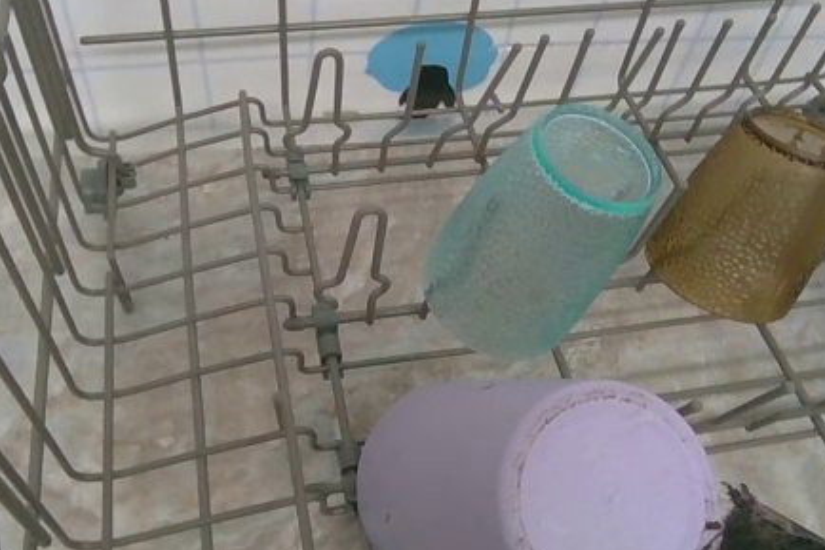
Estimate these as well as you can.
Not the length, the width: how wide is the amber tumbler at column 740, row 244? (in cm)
6.5 centimeters
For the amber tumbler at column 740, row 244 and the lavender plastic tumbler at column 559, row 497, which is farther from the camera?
the amber tumbler
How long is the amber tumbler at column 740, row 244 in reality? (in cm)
9.4 centimeters
